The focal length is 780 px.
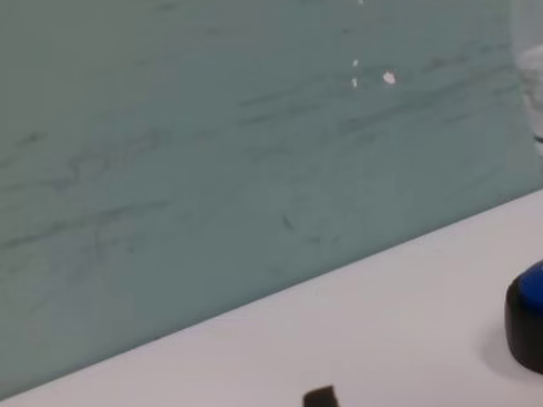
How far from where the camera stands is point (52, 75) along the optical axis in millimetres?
523

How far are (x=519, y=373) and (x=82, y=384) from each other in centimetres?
29.9

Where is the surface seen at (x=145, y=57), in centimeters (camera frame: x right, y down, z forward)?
(-8.4, -9.8, 53.4)

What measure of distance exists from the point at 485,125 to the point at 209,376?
0.29 meters

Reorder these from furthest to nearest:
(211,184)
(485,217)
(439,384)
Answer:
(485,217) → (211,184) → (439,384)

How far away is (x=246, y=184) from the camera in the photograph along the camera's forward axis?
1.851 feet

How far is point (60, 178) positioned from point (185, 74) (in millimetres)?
110

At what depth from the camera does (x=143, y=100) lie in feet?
1.77

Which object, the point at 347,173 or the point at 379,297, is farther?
the point at 347,173

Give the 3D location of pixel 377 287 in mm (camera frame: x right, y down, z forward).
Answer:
(73, 57, 527)

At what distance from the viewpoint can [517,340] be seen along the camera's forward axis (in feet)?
1.20

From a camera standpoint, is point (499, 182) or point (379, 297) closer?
point (379, 297)

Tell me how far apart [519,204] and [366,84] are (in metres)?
0.15

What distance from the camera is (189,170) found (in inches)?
21.79

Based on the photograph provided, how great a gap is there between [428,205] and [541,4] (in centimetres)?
17.3

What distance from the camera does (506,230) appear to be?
0.56 meters

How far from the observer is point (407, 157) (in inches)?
23.15

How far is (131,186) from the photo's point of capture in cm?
54.6

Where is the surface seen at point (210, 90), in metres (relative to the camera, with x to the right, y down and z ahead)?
(-0.042, -0.079, 0.547)

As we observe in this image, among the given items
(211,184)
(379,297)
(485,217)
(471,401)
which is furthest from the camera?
(485,217)

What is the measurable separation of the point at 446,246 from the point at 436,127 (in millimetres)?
94

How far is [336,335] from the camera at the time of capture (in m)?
0.47

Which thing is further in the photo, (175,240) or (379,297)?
(175,240)
